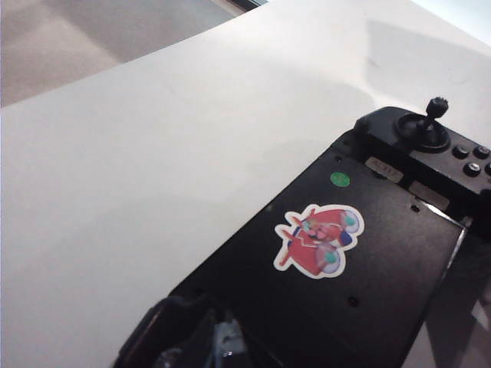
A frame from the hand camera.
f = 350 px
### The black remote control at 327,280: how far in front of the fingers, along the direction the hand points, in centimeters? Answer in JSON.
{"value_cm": 4.4}

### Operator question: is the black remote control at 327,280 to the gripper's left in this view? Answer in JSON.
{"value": false}

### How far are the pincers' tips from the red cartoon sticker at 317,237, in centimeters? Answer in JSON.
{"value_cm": 7.7}

